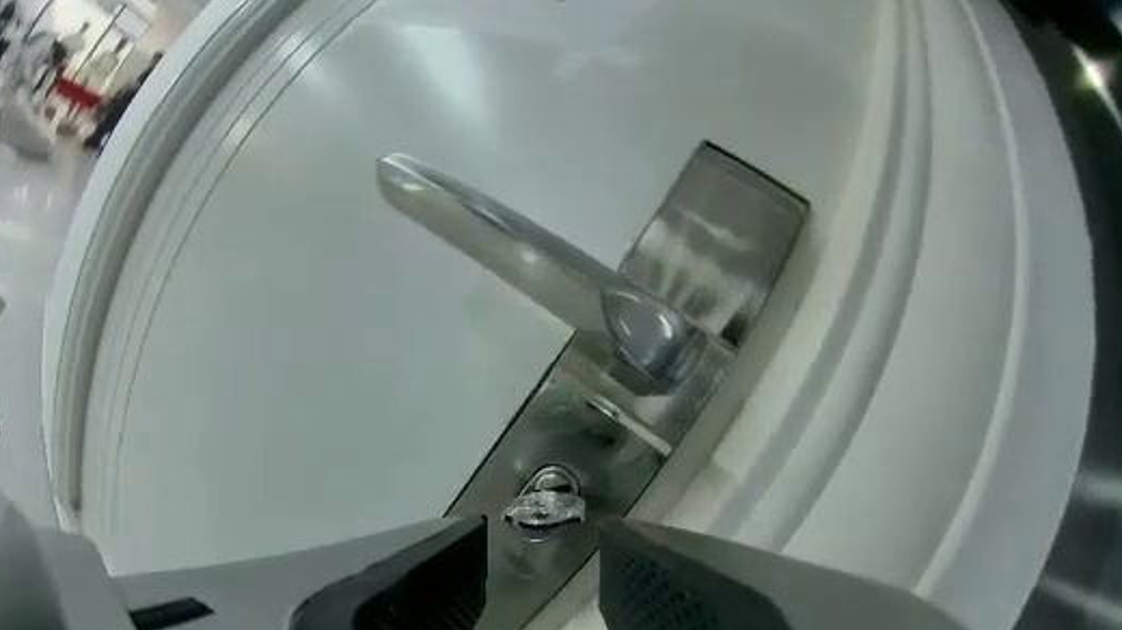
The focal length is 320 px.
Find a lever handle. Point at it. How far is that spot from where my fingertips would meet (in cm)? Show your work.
Where the fingertips would meet: at (513, 511), depth ≈ 10.7 cm
Lever handle: at (652, 337), depth ≈ 8.5 cm
Forward = object depth − fingertip depth = 8.5 − 10.7 = -2.2 cm
Right of the fingertips ≈ 4.0 cm
Down from the fingertips ≈ -5.9 cm
Total distance = √(forward² + right² + down²) = √((-2.2)² + 4.0² + (-5.9)²) = 7.5 cm
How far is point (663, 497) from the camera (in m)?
0.135
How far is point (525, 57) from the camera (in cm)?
18.6
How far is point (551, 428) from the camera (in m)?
0.143
